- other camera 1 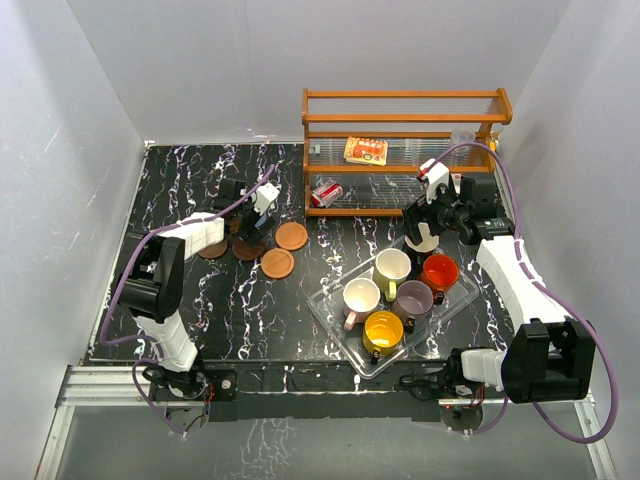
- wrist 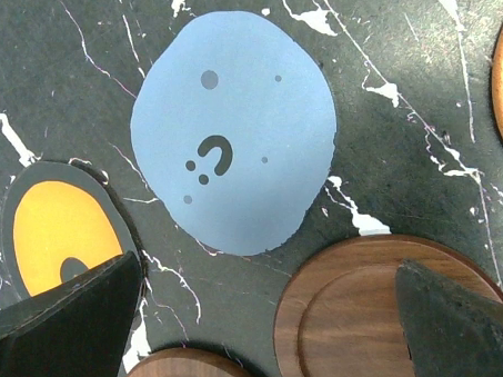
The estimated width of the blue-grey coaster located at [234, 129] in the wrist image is eight centimetres.
